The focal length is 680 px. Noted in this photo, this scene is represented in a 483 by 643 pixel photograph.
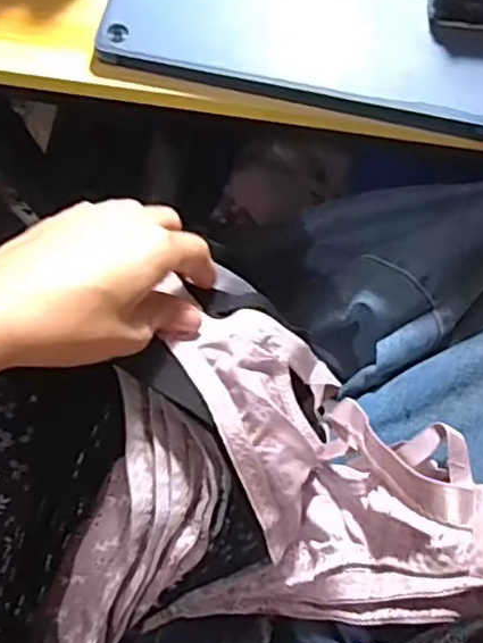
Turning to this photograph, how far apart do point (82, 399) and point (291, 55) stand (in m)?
0.231

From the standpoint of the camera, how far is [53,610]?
34.6 cm

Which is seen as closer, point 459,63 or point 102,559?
point 102,559

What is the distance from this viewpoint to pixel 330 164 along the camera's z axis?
41.00 inches

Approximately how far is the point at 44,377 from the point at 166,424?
0.062m

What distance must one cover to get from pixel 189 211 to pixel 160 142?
0.428ft

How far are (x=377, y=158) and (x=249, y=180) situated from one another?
0.845 feet

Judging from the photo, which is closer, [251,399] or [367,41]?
[251,399]

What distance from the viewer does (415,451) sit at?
43.8 cm

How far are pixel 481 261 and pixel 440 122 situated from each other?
0.403 feet

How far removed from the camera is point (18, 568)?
31.0cm

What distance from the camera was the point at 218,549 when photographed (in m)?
0.351

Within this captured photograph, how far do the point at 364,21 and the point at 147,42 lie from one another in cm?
12.9

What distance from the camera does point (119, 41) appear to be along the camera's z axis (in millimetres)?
392

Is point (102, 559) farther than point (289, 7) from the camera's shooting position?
No

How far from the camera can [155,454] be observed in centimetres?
33.5

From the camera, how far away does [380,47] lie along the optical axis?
0.389 meters

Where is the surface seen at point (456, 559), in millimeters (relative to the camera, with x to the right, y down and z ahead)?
(77, 85, 240)

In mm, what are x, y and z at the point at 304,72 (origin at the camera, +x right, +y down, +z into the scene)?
(38, -149, 395)

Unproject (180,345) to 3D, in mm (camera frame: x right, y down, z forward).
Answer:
(-30, 12, 345)

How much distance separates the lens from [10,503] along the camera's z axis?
31.4cm
